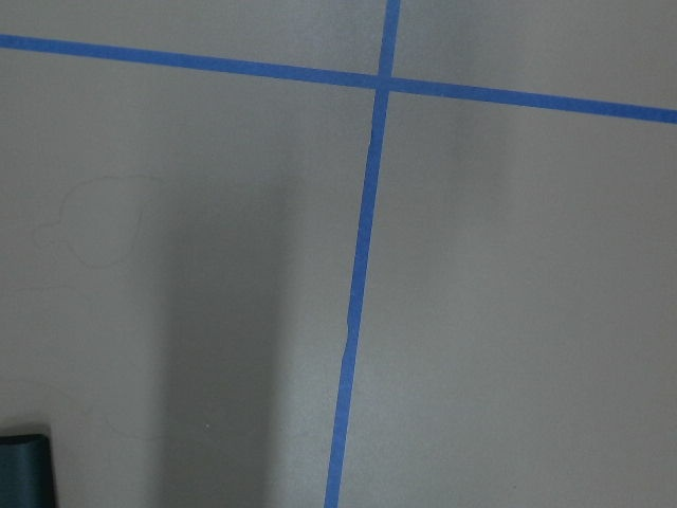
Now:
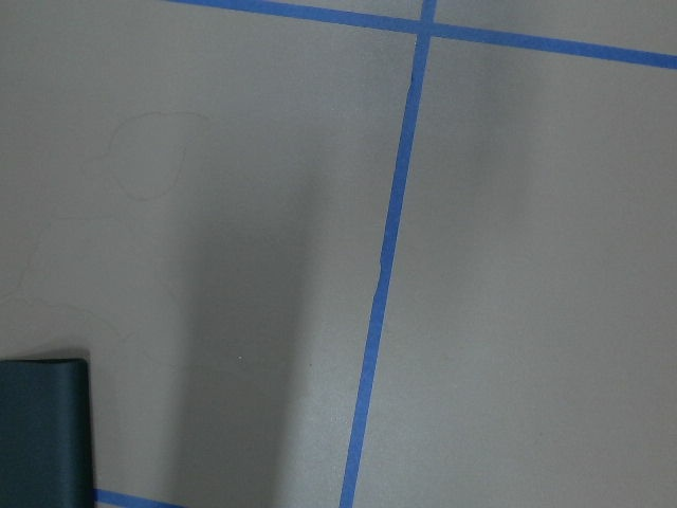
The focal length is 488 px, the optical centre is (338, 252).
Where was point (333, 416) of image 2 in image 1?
[306, 480]
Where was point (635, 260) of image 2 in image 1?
[600, 311]
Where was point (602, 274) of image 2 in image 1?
[568, 326]
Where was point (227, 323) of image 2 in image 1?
[193, 391]
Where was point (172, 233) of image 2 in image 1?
[132, 301]
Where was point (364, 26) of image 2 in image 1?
[321, 82]
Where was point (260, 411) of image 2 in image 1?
[231, 479]
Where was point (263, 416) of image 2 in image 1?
[235, 484]
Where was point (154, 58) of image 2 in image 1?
[104, 120]
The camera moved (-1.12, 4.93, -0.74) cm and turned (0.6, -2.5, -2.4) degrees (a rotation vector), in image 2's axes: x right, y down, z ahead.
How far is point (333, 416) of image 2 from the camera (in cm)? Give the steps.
Match in image 1: (306, 480)
Lens distortion: small
Corrected for the turn = (306, 480) rotated by (-0.6, 2.5, 2.4) degrees = (318, 485)
Parallax in y = 485 - 416 = 69 px
Pixels from centre = 485 - 252 = 233 px
Depth = (focal length × move down - pixels from centre × move ahead) / parallax = (488 × 4.93 - 233 × (-0.74)) / 69 = (2405.84 - (-172.42)) / 69 = 2578.26 / 69 = 37.4 cm
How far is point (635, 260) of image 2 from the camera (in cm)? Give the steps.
Match in image 1: (600, 311)
Lens distortion: small
Corrected for the turn = (600, 311) rotated by (-0.6, 2.5, 2.4) degrees = (626, 329)
Parallax in y = 329 - 260 = 69 px
Pixels from centre = 329 - 252 = 77 px
Depth = (focal length × move down - pixels from centre × move ahead) / parallax = (488 × 4.93 - 77 × (-0.74)) / 69 = (2405.84 - (-56.98)) / 69 = 2462.82 / 69 = 35.7 cm
